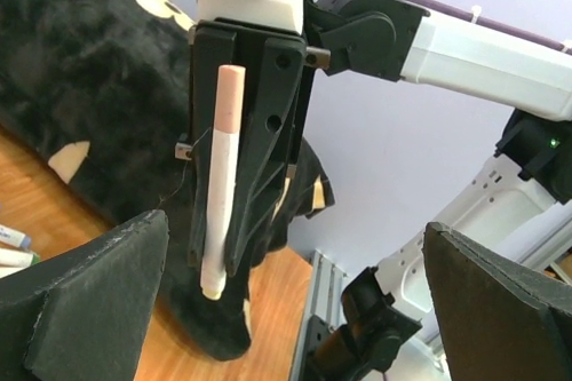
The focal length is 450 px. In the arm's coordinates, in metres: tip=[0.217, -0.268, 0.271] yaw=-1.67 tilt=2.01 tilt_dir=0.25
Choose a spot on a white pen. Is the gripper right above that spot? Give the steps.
White pen: pixel (231, 77)
Going straight down, the gripper lands: below the picture
Gap right in the picture ≈ -0.047 m
Gap up in the picture ≈ 0.069 m
Picture right, in the arm's axes = (cos(yaw), sin(yaw)) = (cos(-1.67), sin(-1.67)) = (-0.099, -0.995)
Picture up, in the arm's axes = (-sin(yaw), cos(yaw)) = (0.995, -0.099)
Move = gap right × picture right + gap up × picture up = -0.047 × (-0.099, -0.995) + 0.069 × (0.995, -0.099) = (0.073, 0.040) m
New position = tip + move = (0.217, -0.268) + (0.073, 0.040) = (0.290, -0.228) m
Distance to move = √(0.073² + 0.040²) = 0.083 m
Lined up (within 0.02 m)? 0.083 ≥ 0.02, so no
